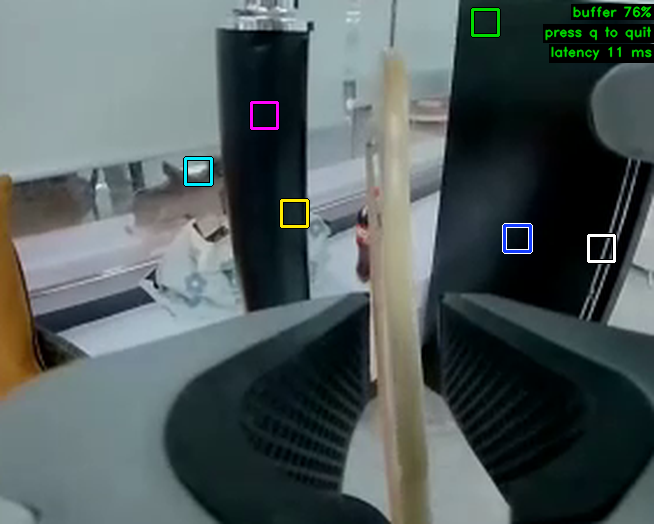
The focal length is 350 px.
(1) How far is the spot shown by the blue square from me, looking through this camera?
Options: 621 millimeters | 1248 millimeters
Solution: 621 millimeters
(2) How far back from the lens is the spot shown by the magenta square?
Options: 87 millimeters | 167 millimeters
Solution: 167 millimeters
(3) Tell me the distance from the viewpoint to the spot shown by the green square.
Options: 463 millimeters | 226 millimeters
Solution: 463 millimeters
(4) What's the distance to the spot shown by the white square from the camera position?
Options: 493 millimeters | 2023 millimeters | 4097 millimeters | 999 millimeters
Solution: 493 millimeters
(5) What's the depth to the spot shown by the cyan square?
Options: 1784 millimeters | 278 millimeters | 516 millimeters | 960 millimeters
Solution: 960 millimeters
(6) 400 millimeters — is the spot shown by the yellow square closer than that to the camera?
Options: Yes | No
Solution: Yes
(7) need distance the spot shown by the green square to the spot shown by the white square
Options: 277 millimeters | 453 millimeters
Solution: 453 millimeters
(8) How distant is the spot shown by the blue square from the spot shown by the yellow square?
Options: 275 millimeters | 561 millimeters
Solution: 561 millimeters
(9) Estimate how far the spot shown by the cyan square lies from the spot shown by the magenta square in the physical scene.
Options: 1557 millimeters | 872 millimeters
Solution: 872 millimeters
